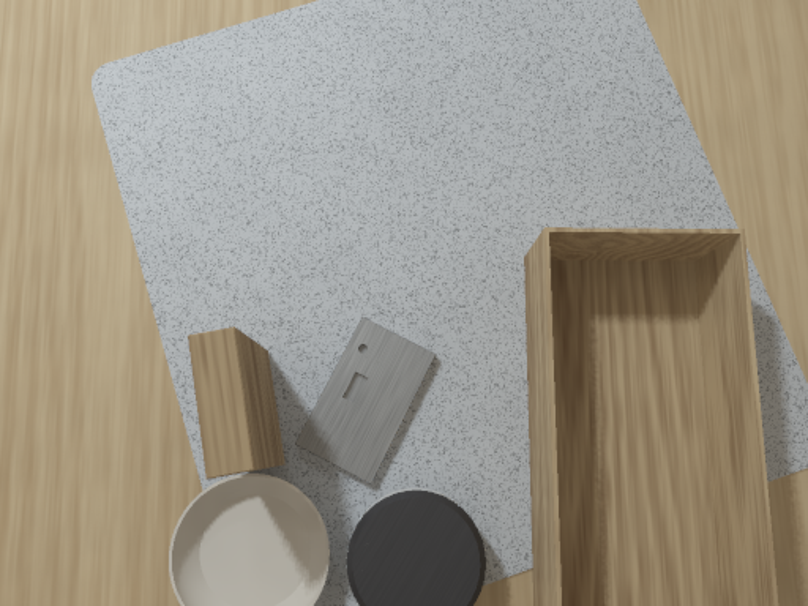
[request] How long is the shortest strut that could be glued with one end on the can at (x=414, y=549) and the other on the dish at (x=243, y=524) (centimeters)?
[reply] about 1 centimetre
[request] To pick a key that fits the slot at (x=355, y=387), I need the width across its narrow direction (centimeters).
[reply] about 1 centimetre
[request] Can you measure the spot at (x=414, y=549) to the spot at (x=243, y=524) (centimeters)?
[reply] about 11 centimetres
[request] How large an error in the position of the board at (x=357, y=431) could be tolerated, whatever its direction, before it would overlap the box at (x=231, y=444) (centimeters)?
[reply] about 1 centimetre
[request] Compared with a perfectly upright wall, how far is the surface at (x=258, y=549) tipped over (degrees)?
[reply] about 90 deg
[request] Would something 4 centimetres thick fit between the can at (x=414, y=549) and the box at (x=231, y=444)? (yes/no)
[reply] yes
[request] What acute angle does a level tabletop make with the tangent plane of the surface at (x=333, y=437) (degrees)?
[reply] about 0 deg
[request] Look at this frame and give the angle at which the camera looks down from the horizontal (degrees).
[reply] about 79 deg
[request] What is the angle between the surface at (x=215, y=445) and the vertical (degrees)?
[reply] about 90 deg
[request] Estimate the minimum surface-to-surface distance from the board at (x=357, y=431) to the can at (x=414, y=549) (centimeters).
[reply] about 1 centimetre
